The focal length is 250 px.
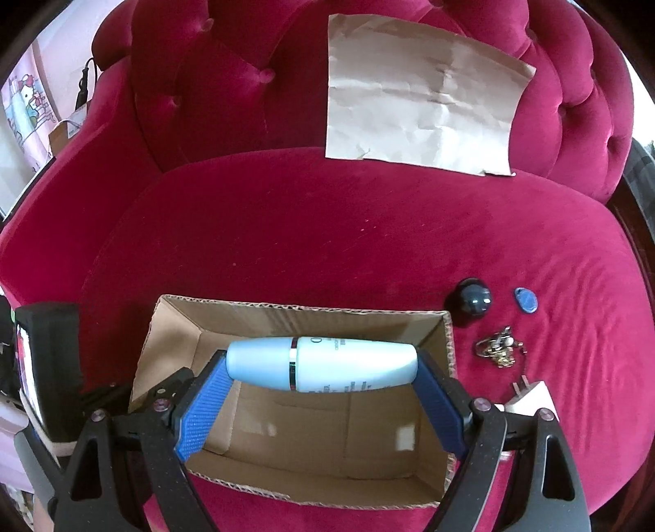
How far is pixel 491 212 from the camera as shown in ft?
0.80

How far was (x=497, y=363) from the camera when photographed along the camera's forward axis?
0.570ft

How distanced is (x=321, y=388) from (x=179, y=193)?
0.41 metres

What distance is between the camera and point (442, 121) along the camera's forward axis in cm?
28.5

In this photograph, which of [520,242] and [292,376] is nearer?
[292,376]

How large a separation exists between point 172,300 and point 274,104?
0.34 meters

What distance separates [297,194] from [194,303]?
0.19m

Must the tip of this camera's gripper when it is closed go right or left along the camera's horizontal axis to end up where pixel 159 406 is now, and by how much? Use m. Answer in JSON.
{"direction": "left", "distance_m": 0.059}

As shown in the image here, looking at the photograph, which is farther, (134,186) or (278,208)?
(134,186)

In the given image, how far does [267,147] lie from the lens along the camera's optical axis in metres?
0.40

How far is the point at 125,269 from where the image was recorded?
0.978 feet

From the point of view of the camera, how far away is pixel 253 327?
7.68 inches

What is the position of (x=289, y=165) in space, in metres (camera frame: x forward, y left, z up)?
(0.339, 0.050, 0.171)

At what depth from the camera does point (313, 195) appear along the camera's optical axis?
0.30m

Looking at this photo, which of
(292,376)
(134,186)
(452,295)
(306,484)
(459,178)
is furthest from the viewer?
(134,186)

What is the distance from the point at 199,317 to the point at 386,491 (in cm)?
20.4

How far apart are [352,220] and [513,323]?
0.20 m

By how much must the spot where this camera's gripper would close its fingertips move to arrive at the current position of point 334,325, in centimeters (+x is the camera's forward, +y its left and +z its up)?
(4.0, -0.6, 0.7)

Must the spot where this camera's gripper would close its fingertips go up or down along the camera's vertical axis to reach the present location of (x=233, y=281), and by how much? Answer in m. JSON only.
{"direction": "up", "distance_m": 0.038}

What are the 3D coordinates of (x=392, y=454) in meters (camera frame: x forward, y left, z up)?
(0.150, -0.051, -0.127)

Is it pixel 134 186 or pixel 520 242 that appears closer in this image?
pixel 520 242

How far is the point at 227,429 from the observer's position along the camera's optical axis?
7.04 inches

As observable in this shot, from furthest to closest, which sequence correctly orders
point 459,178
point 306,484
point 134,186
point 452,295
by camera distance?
point 134,186 > point 459,178 > point 452,295 > point 306,484

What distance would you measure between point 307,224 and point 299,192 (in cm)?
5.8

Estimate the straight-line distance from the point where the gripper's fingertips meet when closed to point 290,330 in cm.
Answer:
6.2

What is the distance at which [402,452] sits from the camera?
0.15m

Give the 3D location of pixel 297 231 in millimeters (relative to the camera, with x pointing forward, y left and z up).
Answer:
(277, 29, 57)
